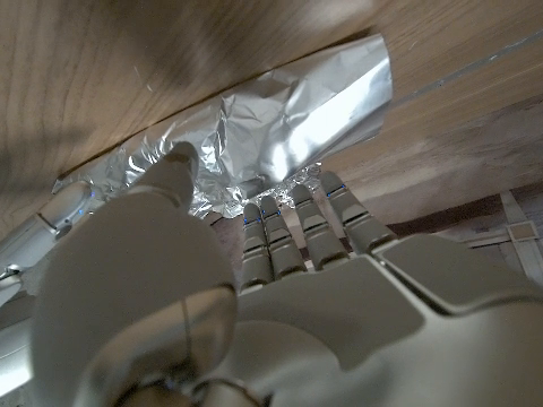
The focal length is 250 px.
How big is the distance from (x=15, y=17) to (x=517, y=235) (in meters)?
0.584

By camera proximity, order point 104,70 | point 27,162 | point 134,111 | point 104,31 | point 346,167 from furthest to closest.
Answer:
point 346,167 → point 27,162 → point 134,111 → point 104,70 → point 104,31

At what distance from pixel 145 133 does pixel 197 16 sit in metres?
0.088

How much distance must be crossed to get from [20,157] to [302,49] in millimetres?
217

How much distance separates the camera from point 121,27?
10.6cm

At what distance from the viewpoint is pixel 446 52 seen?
0.703 feet

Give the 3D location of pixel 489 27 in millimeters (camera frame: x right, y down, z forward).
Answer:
(153, -115, 198)

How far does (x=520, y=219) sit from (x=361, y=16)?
44.2 cm

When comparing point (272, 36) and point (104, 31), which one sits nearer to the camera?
point (104, 31)

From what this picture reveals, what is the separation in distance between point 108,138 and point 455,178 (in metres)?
0.536

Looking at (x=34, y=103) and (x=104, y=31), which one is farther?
(x=34, y=103)

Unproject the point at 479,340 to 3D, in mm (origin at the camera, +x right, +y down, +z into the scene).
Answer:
(40, 25, 53)

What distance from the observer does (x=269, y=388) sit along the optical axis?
0.052 m

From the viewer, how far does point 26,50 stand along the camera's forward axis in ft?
0.331

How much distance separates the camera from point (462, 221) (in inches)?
18.39

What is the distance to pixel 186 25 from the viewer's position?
0.115 metres

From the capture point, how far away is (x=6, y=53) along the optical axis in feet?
0.326

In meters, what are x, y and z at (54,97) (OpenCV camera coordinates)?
(-0.121, -0.054, 0.131)

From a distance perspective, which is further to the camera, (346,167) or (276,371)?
(346,167)

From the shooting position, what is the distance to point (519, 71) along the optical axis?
306 mm

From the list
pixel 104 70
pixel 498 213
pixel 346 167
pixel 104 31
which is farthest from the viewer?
pixel 346 167

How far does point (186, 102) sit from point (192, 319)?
0.143m

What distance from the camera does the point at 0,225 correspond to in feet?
1.044
